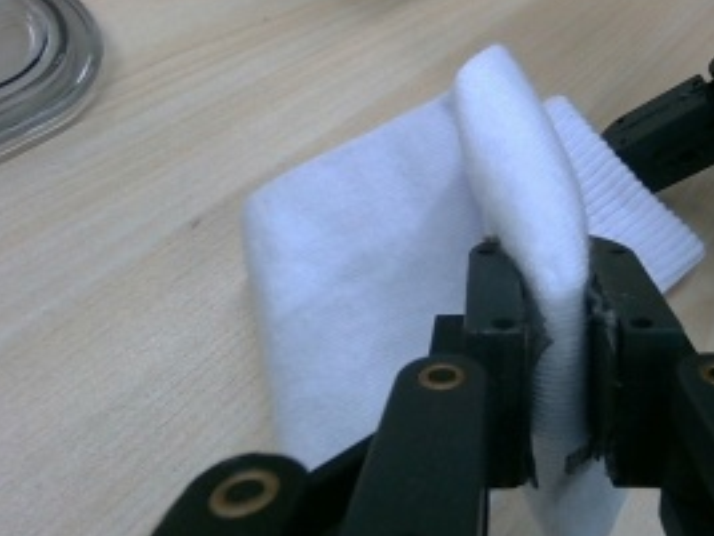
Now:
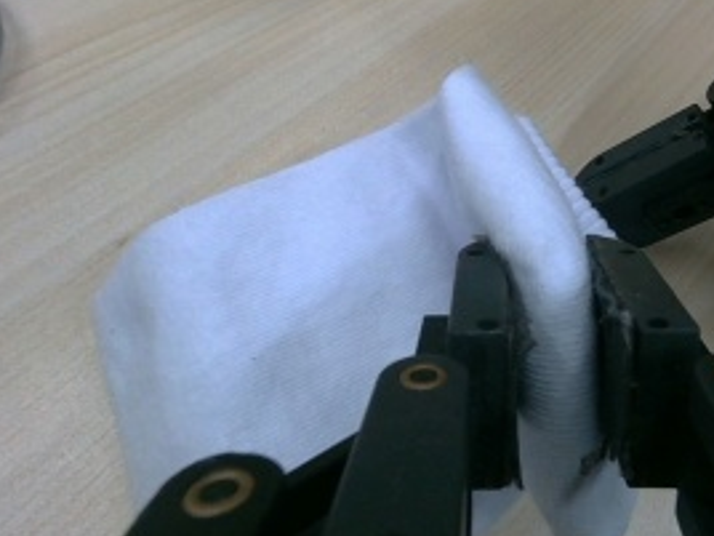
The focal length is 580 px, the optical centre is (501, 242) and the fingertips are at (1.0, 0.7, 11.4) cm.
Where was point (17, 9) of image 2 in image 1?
[111, 30]
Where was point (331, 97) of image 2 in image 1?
[370, 110]
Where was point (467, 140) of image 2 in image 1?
[479, 136]
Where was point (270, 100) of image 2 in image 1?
[318, 110]
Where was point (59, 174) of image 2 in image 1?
[144, 166]
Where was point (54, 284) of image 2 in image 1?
[140, 255]
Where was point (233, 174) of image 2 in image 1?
[286, 169]
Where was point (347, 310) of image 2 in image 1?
[391, 277]
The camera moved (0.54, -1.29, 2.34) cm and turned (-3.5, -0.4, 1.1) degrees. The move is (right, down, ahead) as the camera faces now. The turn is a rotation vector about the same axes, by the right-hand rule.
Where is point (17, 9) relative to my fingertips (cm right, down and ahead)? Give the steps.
Match in image 1: (111, 30)
Lens distortion: small
Corrected for the turn = (111, 30) rotated by (3.5, 0.4, -1.1) degrees = (103, -2)
Disparity in x = 103 − 17 = 86 px
Pixels from centre = 103 − 501 = -398 px
Depth = (focal length × move right − pixels from centre × move ahead) / disparity = (580 × 0.54 − (-398) × 2.34) / 86 = (313.2 − (-931.32)) / 86 = 1244.52 / 86 = 14.5 cm
Right of the camera = (x − centre x) × depth / focal length = (17 − 501) × 14.5 / 580 = -12.1 cm
Down from the camera = (y − centre y) × depth / focal length = (9 − 242) × 14.5 / 580 = -5.8 cm
From the fingertips = (right, down, depth) − fingertips = (-12.1, -5.8, 14.5) − (1.0, 0.7, 11.4) = (-13.1, -6.5, 3.1) cm
Is that point where the fingertips would close? no
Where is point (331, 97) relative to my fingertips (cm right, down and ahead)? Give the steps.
Match in image 1: (370, 110)
Lens distortion: small
Corrected for the turn = (370, 110) rotated by (3.5, 0.4, -1.1) degrees = (369, 75)
Disparity in x = 369 − 331 = 38 px
Pixels from centre = 369 − 501 = -132 px
Depth = (focal length × move right − pixels from centre × move ahead) / disparity = (580 × 0.54 − (-132) × 2.34) / 38 = (313.2 − (-308.88)) / 38 = 622.08 / 38 = 16.4 cm
Right of the camera = (x − centre x) × depth / focal length = (331 − 501) × 16.4 / 580 = -4.8 cm
Down from the camera = (y − centre y) × depth / focal length = (97 − 242) × 16.4 / 580 = -4.1 cm
From the fingertips = (right, down, depth) − fingertips = (-4.8, -4.1, 16.4) − (1.0, 0.7, 11.4) = (-5.8, -4.8, 5.0) cm
Is that point where the fingertips would close? no
